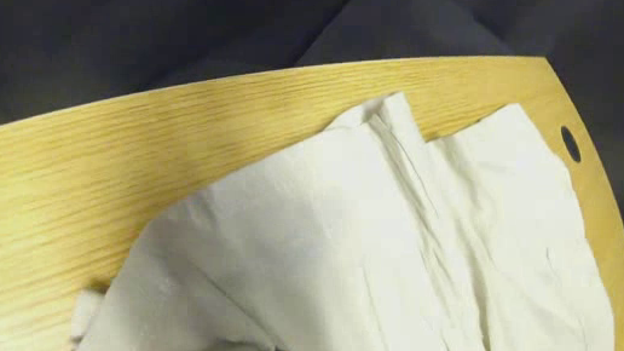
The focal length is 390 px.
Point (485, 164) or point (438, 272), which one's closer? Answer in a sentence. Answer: Point (438, 272) is closest.
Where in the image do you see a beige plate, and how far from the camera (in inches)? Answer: This photo doesn't show any beige plate.
